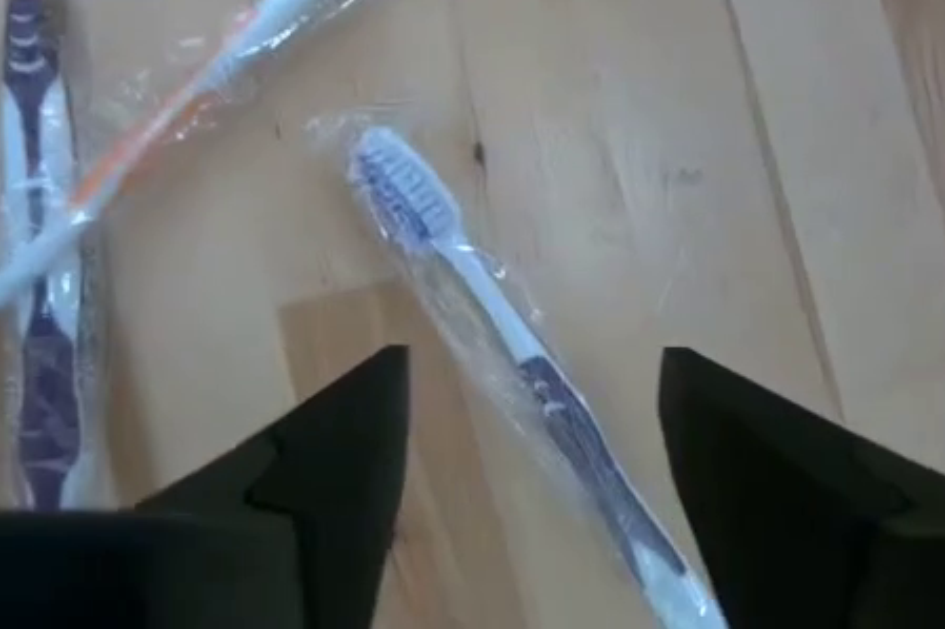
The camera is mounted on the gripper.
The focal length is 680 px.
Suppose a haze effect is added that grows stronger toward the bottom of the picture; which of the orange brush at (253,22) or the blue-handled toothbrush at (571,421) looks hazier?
The blue-handled toothbrush.
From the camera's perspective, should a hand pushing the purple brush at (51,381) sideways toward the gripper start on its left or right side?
Left.
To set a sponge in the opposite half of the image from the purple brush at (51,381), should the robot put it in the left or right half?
Right.
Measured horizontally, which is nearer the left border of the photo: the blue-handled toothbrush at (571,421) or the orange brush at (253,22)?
The orange brush.
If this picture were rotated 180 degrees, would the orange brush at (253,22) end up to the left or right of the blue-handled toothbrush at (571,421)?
Right.
